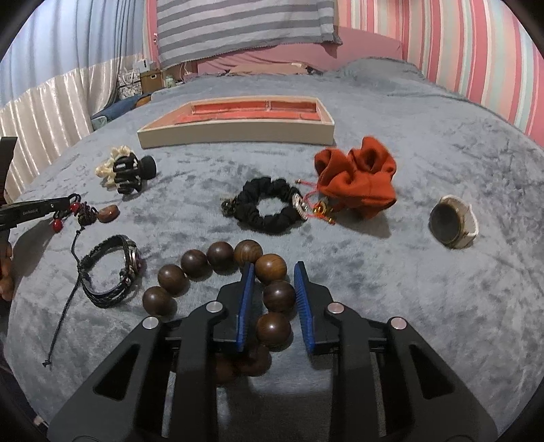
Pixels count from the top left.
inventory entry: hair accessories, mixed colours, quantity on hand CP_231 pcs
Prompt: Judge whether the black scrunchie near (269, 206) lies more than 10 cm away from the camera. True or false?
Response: true

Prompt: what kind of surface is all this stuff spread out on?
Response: a grey, soft-looking cover

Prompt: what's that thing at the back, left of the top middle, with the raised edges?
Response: a shallow wooden tray

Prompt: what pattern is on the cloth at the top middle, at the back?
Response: stripes

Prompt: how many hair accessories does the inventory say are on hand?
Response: CP_231 pcs

